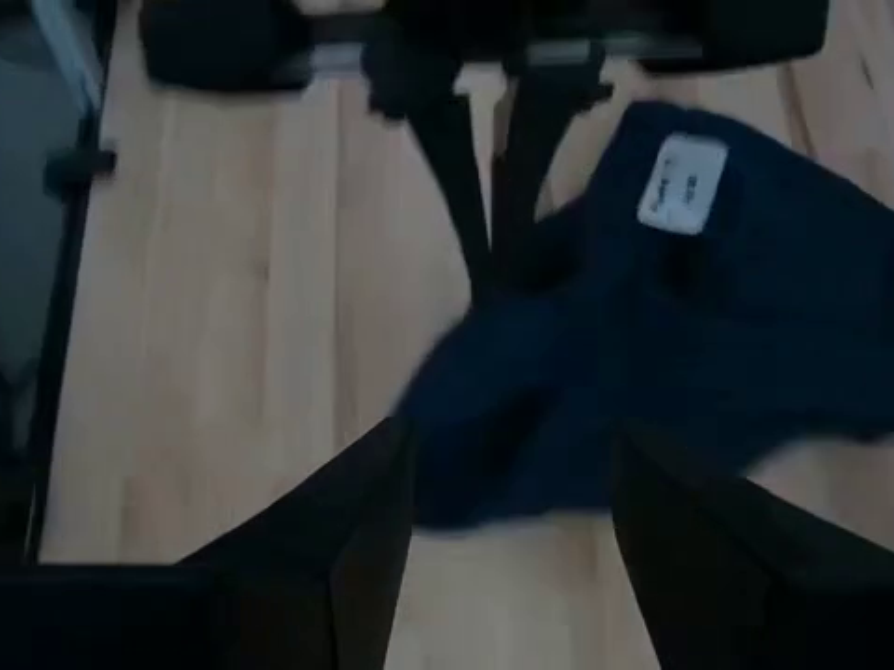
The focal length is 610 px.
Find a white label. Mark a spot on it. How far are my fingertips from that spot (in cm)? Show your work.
Where the fingertips would meet: at (509, 440), depth ≈ 10.9 cm
White label: at (684, 187), depth ≈ 32.1 cm
Forward = object depth - fingertip depth = 32.1 - 10.9 = 21.2 cm
Right of the fingertips ≈ 11.4 cm
Down from the fingertips ≈ -9.9 cm
Straight-line distance = √(forward² + right² + down²) = √(21.2² + 11.4² + (-9.9)²) = 26.0 cm
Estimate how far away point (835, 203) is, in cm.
30.7
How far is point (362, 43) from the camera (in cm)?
16.8
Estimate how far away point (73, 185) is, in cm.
44.6
